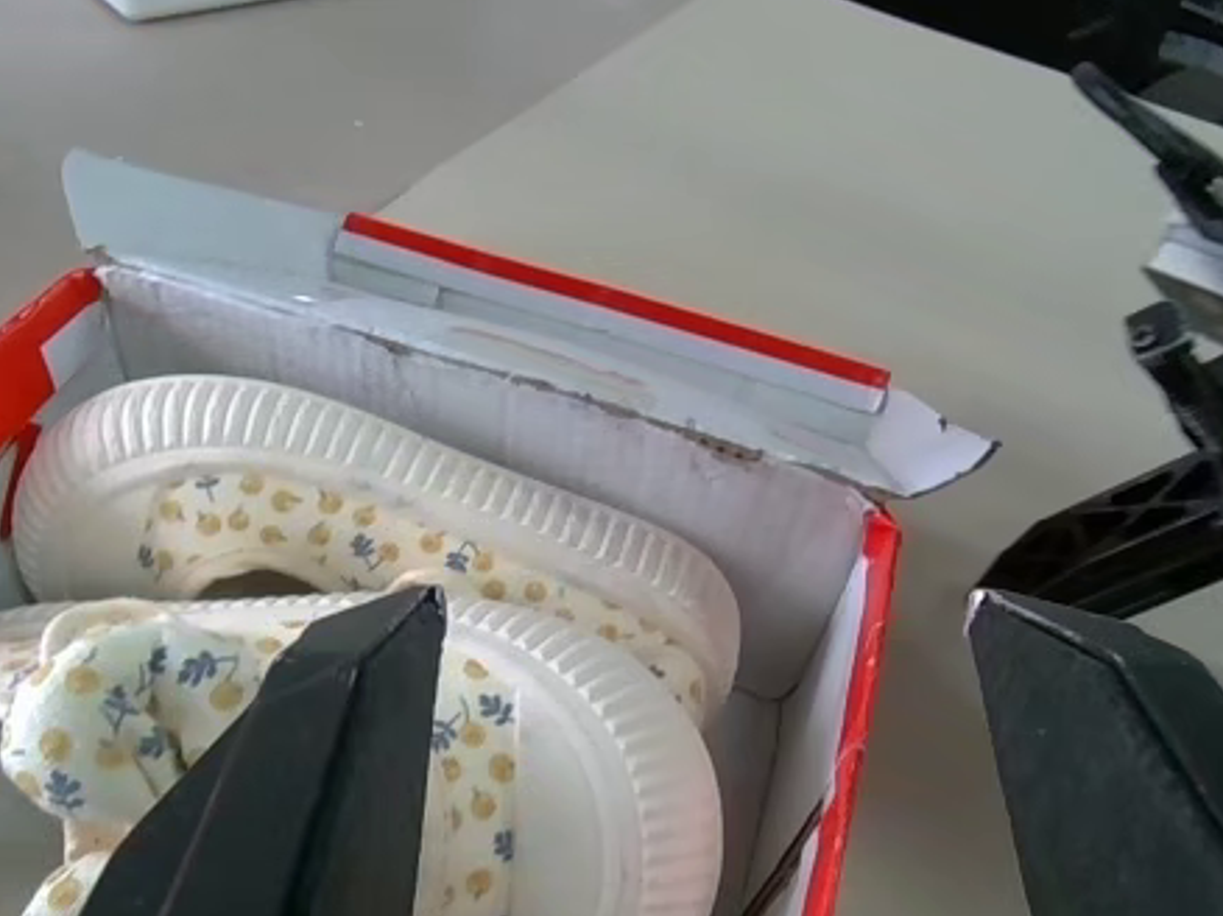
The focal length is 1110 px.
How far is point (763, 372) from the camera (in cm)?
25.9
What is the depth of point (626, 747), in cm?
16.6
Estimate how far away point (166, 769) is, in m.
0.157
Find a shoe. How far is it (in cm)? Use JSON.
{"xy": [191, 484], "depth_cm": 19.7}
